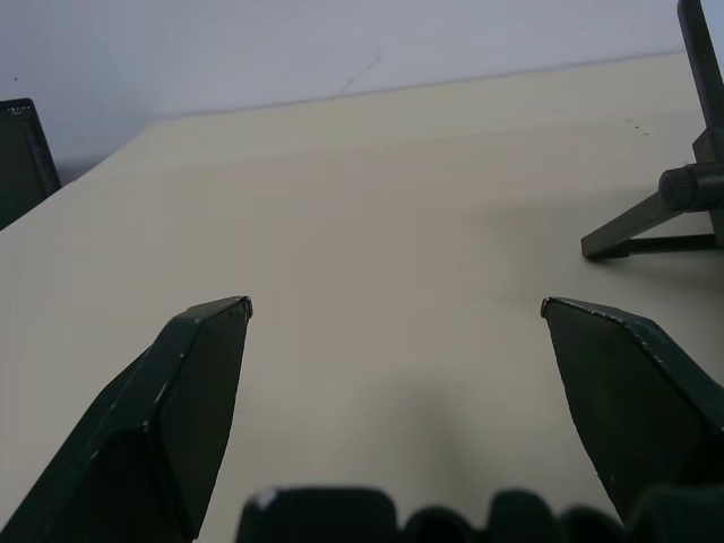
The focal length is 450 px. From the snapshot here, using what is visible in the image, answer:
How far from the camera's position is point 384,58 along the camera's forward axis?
1.900 feet

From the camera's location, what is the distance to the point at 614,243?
200 mm

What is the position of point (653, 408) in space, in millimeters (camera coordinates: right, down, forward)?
(44, 21, 67)

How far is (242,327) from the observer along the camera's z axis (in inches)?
3.81

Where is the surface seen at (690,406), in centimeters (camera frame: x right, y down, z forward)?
(4.6, 1.9, 6.1)

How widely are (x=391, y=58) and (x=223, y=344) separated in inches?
22.82

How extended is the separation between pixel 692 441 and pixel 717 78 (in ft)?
0.544

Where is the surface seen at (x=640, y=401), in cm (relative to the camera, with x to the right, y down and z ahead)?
(4.4, 2.0, 6.9)

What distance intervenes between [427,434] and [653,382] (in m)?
0.080

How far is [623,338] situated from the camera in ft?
0.242

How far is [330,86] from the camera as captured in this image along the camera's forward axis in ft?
1.982

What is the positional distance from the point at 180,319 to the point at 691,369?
82 mm

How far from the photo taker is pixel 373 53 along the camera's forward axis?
0.578 meters

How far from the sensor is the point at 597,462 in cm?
7.9

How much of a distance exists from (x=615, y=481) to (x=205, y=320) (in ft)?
0.247

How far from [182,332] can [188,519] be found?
29 millimetres

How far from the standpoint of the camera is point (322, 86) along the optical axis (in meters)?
0.605

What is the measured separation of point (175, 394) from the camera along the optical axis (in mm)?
64
